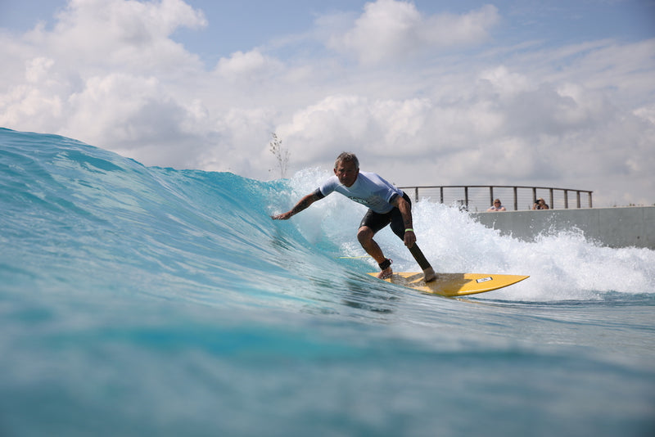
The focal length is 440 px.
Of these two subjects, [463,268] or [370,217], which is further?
[463,268]

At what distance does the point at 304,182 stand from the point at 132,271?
727cm

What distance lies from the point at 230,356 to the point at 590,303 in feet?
18.6

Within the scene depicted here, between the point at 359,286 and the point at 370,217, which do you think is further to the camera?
the point at 370,217

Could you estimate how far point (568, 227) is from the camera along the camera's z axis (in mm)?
12969

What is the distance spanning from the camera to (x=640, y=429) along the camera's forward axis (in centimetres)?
106

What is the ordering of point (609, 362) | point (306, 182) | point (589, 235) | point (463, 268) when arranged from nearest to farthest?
point (609, 362)
point (463, 268)
point (306, 182)
point (589, 235)

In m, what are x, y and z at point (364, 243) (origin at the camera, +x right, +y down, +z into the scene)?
(0.44, 0.30, 5.30)

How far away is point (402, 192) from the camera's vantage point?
5191 millimetres

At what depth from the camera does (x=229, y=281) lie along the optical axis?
2.51 m

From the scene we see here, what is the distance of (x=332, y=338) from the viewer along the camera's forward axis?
1.60 m

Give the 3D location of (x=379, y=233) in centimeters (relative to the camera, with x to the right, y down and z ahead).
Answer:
(103, 30, 884)

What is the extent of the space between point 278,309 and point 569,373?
3.68 ft

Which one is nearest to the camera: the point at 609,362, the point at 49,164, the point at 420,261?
the point at 609,362

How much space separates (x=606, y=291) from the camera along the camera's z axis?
721 centimetres

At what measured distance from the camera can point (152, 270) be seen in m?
2.37

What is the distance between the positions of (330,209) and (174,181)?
330 centimetres

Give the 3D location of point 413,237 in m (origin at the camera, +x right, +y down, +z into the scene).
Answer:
(0.90, 0.20, 4.62)

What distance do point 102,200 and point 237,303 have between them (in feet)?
7.94

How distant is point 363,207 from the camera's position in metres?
9.58

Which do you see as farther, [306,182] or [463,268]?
[306,182]

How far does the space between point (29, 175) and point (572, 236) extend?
13.2m

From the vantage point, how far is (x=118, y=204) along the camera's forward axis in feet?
12.5
